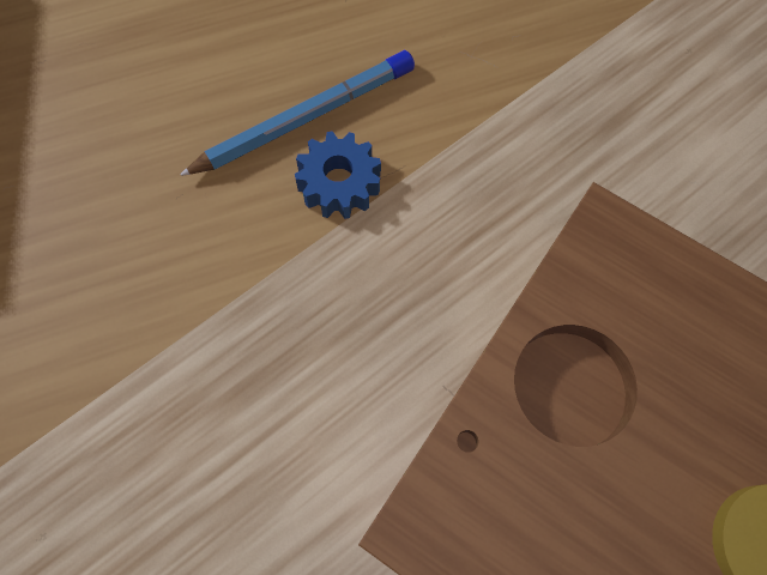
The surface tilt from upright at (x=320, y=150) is 90 degrees.
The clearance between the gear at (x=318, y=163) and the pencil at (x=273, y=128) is 0.01 m.
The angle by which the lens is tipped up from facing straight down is 20 degrees.
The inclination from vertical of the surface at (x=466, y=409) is 90 degrees.
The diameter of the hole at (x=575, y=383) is 0.04 m.
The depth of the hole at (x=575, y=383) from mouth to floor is 0.01 m.
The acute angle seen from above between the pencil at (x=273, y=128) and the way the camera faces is 55 degrees.
